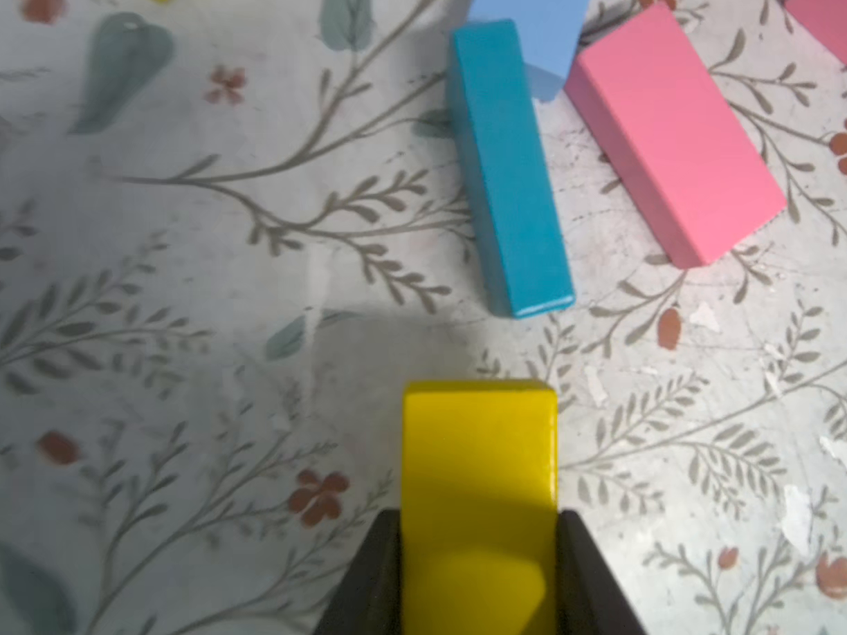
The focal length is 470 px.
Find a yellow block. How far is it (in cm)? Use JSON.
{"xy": [479, 431], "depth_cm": 8.5}
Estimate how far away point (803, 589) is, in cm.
13.0
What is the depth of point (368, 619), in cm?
6.6
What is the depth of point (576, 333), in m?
0.128
